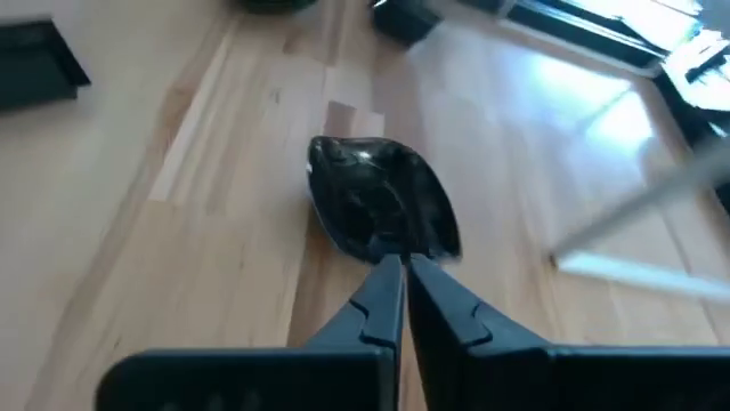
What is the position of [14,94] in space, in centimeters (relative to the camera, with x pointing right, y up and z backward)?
(-19.5, 6.1, -20.0)

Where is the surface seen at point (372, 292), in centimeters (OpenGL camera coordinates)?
(0.0, -1.8, -7.9)

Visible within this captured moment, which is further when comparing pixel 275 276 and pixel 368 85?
pixel 368 85

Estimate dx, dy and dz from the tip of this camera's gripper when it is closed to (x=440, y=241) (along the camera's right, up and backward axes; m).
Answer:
(0.026, 0.000, -0.091)

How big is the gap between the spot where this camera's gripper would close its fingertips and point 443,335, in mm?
40

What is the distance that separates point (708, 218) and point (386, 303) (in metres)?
0.425

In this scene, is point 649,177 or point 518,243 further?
point 649,177

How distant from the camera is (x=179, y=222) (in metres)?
0.198

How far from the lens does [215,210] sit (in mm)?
208

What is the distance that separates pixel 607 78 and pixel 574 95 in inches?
3.51

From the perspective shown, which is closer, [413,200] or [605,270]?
[413,200]

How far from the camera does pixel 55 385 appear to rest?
5.85 inches

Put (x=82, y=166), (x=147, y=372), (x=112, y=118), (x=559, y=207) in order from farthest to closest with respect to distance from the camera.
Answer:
(x=559, y=207) → (x=112, y=118) → (x=82, y=166) → (x=147, y=372)

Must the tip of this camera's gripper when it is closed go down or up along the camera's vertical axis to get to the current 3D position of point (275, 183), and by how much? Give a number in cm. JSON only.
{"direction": "up", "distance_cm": 3.3}

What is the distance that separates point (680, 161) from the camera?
15.44 inches

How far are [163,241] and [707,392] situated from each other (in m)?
0.210

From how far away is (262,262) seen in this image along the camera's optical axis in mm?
201

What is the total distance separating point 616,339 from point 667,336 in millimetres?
49

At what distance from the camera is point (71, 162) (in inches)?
7.77

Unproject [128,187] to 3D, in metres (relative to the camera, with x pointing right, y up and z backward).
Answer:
(-0.133, 0.010, -0.200)

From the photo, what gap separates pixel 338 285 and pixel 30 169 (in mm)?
171

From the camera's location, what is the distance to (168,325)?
0.171m

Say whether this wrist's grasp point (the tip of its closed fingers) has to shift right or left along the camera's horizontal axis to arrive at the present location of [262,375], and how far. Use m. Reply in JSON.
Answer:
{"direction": "left", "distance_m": 0.021}

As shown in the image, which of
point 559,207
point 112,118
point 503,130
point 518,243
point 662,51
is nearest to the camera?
point 112,118

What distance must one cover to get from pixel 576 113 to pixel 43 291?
17.24 inches

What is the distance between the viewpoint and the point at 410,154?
0.725 feet

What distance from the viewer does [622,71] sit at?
46.6cm
